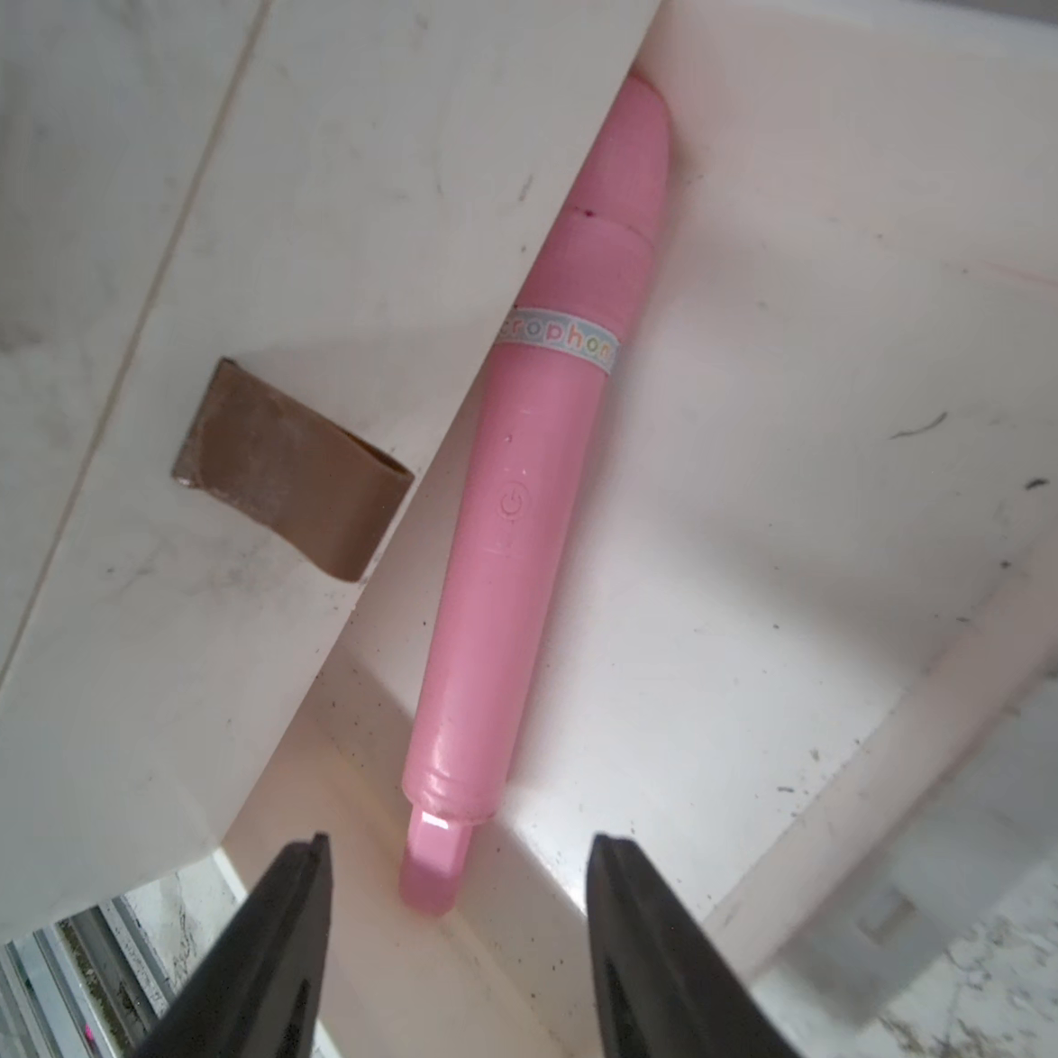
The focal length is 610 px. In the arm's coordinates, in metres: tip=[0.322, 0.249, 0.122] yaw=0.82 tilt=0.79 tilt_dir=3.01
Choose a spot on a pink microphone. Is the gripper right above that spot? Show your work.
Pink microphone: at (578, 305)
Where the gripper would land: (624, 760)
Offset right in the picture ≈ 0.005 m (measured in the arm's xy plane; from this camera angle, the point appears left of the landing spot)
Offset up in the picture ≈ 0.118 m
Picture right, in the arm's axes = (cos(yaw), sin(yaw)) = (cos(0.82), sin(0.82)) = (0.682, 0.731)
Picture up, in the arm's axes = (-sin(yaw), cos(yaw)) = (-0.731, 0.682)
Move = offset right · picture right + offset up · picture up = 0.005 · (0.682, 0.731) + 0.118 · (-0.731, 0.682) = (-0.083, 0.084) m
New position = tip + move = (0.322, 0.249) + (-0.083, 0.084) = (0.239, 0.333) m
Length of the move = √((-0.083)² + 0.084²) = 0.118 m
Lined up (within 0.02 m)? 0.118 ≥ 0.02, so no
